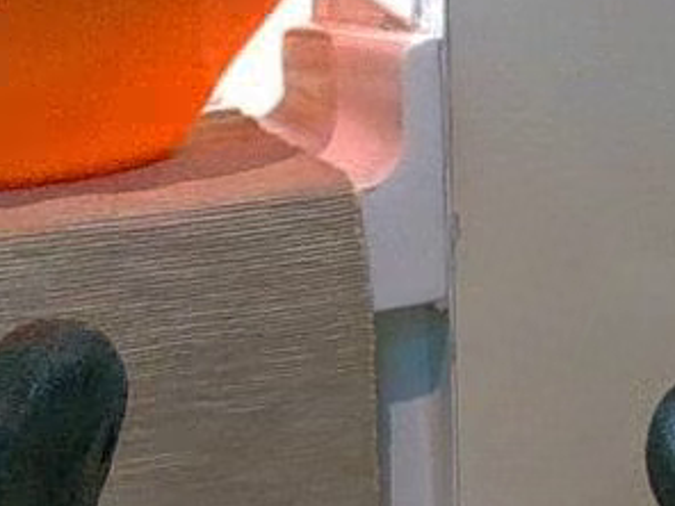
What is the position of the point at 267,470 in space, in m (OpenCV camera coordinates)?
(-0.021, 0.065, 0.270)

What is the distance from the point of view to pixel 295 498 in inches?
10.88

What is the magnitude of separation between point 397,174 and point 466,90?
0.095 feet

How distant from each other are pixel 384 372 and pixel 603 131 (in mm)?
95

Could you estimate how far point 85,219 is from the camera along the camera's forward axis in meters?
0.235

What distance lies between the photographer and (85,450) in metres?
0.089

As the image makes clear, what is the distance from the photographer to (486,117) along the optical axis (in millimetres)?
258

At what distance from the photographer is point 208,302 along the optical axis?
247 millimetres

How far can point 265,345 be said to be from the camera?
0.840 feet

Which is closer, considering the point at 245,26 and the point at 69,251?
the point at 69,251

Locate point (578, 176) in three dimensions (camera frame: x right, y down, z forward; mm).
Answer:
(70, -22, 270)

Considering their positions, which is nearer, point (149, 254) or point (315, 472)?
point (149, 254)

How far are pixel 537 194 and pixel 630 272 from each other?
4.2 centimetres

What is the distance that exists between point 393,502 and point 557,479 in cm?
5.5

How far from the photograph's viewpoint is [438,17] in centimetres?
25.0

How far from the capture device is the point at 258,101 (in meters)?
0.390

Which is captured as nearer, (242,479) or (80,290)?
(80,290)

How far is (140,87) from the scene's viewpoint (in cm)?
26.8

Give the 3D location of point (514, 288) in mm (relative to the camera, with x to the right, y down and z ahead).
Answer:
(53, 11, 275)

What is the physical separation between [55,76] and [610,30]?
0.495ft

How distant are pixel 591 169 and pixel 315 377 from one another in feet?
0.328
